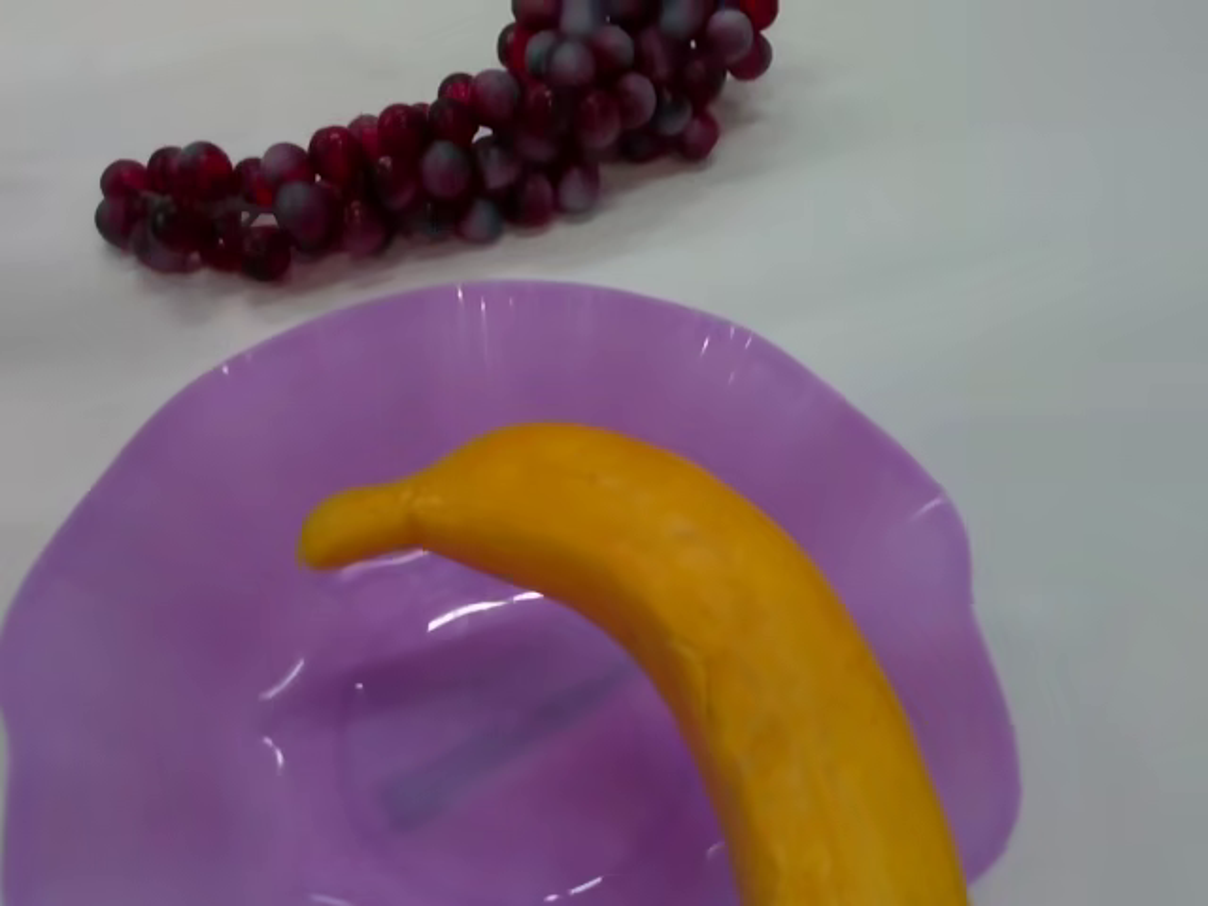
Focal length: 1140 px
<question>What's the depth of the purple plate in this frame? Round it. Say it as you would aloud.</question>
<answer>twenty-eight centimetres</answer>
